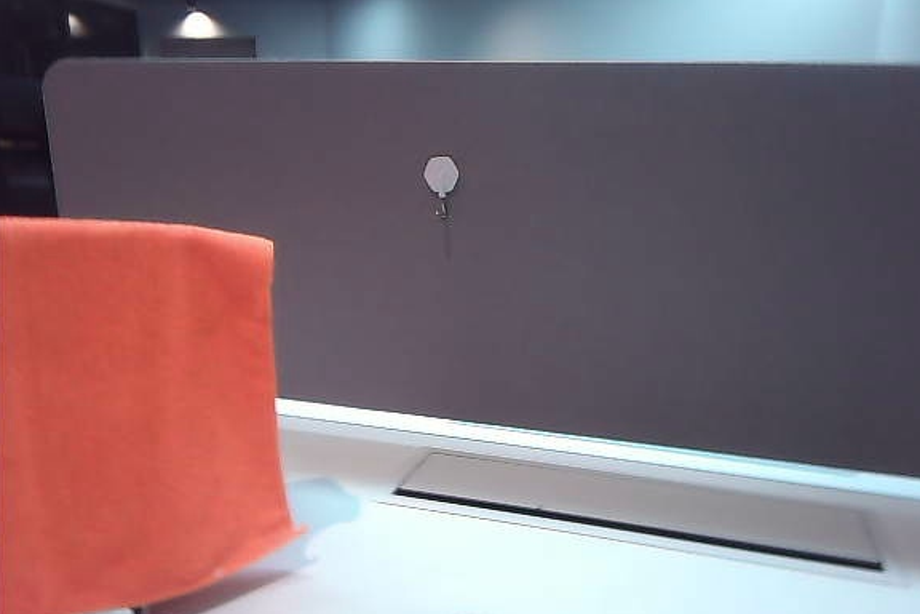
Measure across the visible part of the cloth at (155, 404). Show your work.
Real size ≈ 21.8 cm
Endpoints: (155, 224), (155, 603)
Apparent size = 603 - 224 = 379 px
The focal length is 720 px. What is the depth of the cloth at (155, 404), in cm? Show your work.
Depth = focal length × real size / apparent size = 720 × 21.8 / 379 = 41.4 cm
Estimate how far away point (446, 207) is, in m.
0.641
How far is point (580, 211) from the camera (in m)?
0.613
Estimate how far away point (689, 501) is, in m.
0.598
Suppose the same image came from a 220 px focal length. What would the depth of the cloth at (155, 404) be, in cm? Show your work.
Depth = focal length × real size / apparent size = 220 × 21.8 / 379 = 12.7 cm
